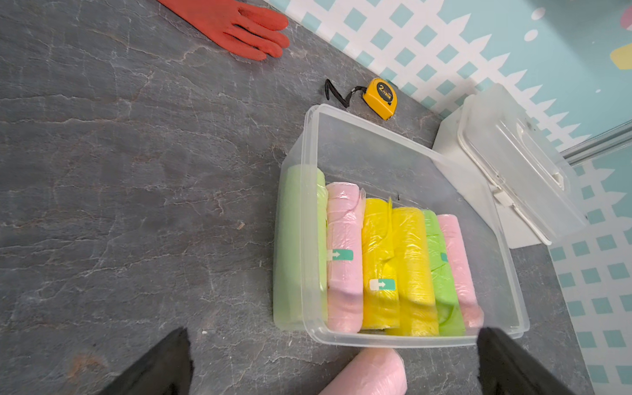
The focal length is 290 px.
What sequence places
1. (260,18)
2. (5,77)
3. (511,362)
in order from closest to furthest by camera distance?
(511,362)
(5,77)
(260,18)

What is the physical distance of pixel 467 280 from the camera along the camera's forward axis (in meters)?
0.37

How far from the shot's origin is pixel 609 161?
2.211 feet

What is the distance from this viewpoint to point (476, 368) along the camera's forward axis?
1.293ft

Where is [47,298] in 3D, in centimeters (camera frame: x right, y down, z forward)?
(-17.6, 6.2, 20.5)

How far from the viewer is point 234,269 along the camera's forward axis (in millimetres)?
273

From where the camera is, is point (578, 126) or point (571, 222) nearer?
point (571, 222)

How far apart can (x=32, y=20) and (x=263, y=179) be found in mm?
233

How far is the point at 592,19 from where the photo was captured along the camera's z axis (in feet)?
1.50

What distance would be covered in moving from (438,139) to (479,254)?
22.9cm

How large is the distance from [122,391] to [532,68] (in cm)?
72.0

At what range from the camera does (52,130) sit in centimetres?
23.8

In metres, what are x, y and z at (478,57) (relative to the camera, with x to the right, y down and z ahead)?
(0.310, -0.250, 0.528)

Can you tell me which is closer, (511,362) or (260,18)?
(511,362)

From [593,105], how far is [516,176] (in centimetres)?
35.8

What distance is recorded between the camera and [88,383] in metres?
0.20

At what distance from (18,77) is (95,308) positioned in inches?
7.13

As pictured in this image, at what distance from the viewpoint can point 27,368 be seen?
19.0 cm

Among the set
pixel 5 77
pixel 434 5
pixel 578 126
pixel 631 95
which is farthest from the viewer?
pixel 578 126

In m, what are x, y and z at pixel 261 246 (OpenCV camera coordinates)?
(-0.053, 0.045, 0.295)

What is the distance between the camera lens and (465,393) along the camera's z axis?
36.8 cm

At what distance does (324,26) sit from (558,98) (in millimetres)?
527

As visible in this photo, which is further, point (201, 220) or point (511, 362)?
point (201, 220)
